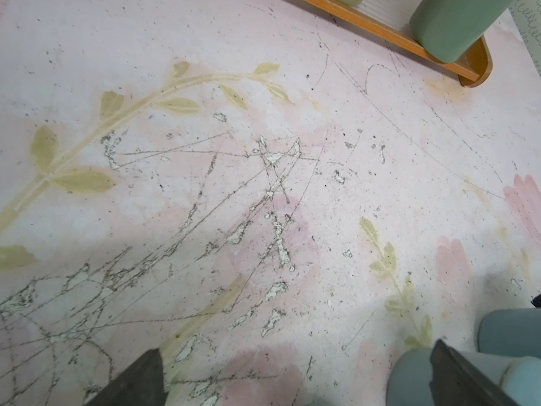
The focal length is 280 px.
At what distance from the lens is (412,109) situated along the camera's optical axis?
0.32 metres

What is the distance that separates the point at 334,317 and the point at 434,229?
14.9 centimetres

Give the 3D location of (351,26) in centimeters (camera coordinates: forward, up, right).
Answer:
(32.2, 19.4, 9.6)

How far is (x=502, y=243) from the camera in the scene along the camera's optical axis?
306mm

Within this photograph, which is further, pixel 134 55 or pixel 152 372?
pixel 134 55

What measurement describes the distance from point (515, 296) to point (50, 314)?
0.41m

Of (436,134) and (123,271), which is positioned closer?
(123,271)

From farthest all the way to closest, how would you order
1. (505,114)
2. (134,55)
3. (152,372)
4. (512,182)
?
(505,114), (512,182), (134,55), (152,372)

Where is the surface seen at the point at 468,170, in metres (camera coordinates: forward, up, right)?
(0.325, 0.038, 0.248)

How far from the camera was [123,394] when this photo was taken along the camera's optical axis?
78 mm

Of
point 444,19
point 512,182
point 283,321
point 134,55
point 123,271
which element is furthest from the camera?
point 512,182

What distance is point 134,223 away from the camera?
179 millimetres

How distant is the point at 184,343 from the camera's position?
16.8 cm

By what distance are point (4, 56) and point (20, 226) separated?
9.9cm

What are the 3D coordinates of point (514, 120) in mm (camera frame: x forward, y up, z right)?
(415, 125, 397)

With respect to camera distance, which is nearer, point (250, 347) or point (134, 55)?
point (250, 347)

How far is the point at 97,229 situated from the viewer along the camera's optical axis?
6.76 inches

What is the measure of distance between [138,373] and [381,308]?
0.19 meters

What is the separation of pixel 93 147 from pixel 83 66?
0.180 ft

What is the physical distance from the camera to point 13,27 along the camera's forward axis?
0.19 meters

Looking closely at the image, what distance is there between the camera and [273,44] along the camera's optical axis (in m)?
0.27

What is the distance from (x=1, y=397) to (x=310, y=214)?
0.626ft

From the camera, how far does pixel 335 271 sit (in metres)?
0.22
